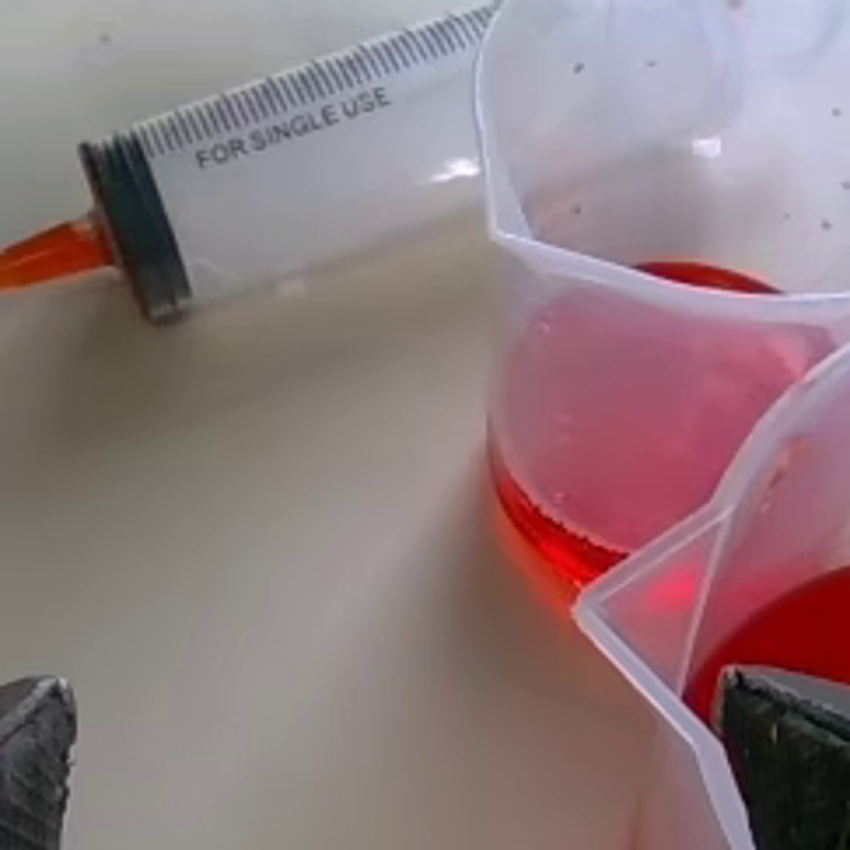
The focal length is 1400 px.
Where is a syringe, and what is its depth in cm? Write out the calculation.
Position in the image: (281, 176)
Opposite edges: (201, 103), (265, 285)
Apparent span = √((265 - 201)² + (285 - 103)²) = 193 px
Real span ≈ 3.8 cm
Depth = focal length × real span / apparent span = 1400 × 3.8 / 193 = 27.6 cm
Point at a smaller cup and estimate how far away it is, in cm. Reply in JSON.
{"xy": [708, 239], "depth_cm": 27.1}
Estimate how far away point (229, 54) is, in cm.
32.4
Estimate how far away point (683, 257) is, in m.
0.27
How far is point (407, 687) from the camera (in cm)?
25.0
